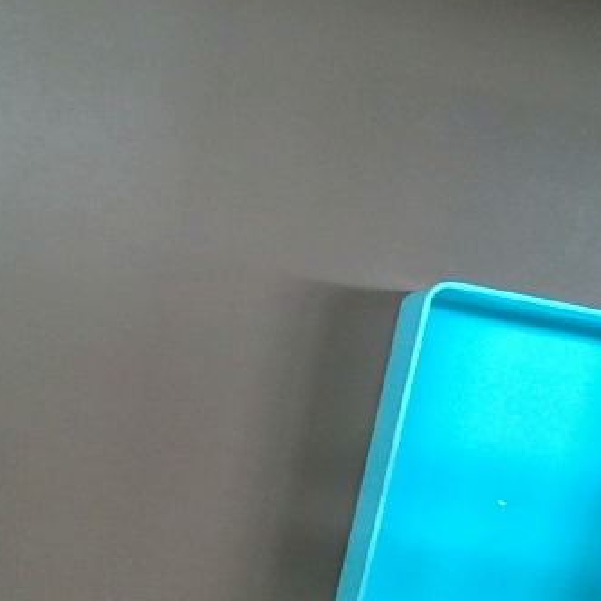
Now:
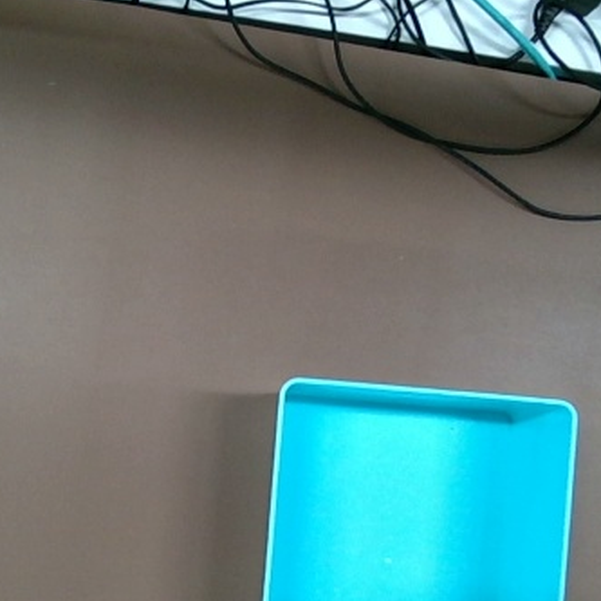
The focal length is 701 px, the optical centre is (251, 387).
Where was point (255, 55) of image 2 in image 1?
out of view
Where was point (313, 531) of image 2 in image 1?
[420, 461]
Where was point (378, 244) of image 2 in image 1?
[557, 109]
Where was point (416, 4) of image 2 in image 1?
out of view
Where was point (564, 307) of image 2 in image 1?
out of view
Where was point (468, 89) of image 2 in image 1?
out of view
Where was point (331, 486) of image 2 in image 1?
[450, 410]
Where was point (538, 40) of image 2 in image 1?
out of view
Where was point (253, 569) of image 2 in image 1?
[344, 496]
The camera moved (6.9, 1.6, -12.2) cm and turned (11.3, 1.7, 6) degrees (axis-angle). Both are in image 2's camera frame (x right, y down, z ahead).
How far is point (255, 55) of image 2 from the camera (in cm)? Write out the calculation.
Same point in image 1: out of view, so can't triangulate
Depth ≈ 65.6 cm
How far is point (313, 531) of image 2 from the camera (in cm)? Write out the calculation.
Same point in image 1: (420, 461)
Lens distortion: small
Corrected for the turn = (420, 461) rotated by (-11.3, -1.7, -6) degrees = (419, 586)
Shift in x = 419 - 313 = 106 px
Pixels from centre = 419 - 251 = 168 px
Depth = (focal length * move right - pixels from centre * move ahead) / shift = (701 * 6.9 - 168 * (-12.2)) / 106 = (4836.9 - (-2049.6)) / 106 = 6886.5 / 106 = 65.0 cm
